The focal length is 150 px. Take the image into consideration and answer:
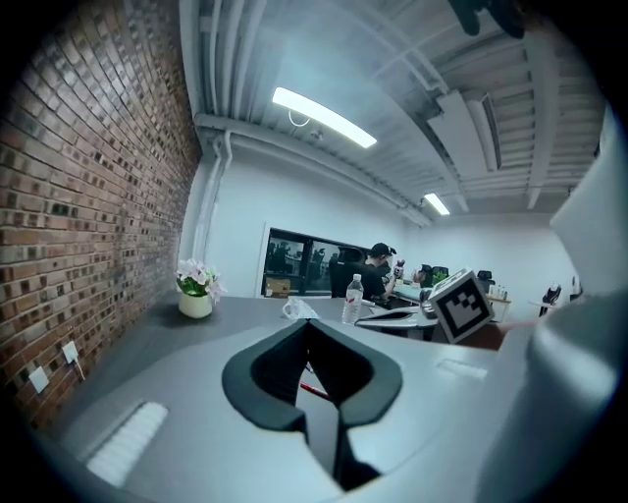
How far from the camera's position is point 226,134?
140.6 cm

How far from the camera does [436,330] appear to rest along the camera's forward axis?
133 millimetres

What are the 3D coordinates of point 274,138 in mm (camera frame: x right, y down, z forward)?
(-457, -1516, 1727)

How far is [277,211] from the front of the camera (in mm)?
2458

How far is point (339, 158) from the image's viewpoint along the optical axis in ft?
8.495

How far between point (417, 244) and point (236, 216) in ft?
14.811

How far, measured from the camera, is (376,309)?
0.822 metres

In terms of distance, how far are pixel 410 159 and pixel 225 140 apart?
2902 mm

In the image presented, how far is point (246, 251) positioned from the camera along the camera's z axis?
226.2cm

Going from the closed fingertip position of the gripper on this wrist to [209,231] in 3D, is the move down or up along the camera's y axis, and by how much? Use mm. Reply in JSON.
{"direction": "up", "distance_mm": 299}

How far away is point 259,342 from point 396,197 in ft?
12.514

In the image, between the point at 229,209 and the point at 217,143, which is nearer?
the point at 217,143

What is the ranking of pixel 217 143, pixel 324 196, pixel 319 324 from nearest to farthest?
pixel 319 324, pixel 217 143, pixel 324 196

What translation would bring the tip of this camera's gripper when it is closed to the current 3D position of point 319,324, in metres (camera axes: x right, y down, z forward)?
(0.000, -0.002, -0.015)

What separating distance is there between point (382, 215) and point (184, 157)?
4.099 m

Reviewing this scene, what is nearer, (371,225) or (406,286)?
(406,286)

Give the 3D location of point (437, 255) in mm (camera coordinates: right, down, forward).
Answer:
(3456, 184, 3240)

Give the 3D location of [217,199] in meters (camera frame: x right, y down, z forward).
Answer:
(-1.291, -0.702, 1.877)

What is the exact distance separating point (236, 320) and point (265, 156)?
104.44 inches

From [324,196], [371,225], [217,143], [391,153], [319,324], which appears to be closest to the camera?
[319,324]

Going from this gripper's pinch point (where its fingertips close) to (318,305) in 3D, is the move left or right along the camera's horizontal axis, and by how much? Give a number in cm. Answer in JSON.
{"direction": "right", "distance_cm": 5.3}

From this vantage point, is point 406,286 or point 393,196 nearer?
point 406,286

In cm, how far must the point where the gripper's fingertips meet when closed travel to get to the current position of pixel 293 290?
283.7

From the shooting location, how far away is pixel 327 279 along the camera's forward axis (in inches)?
122.91

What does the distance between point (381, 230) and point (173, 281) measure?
436.0 centimetres

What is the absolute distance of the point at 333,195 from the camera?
2904 mm

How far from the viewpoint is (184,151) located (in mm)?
1294
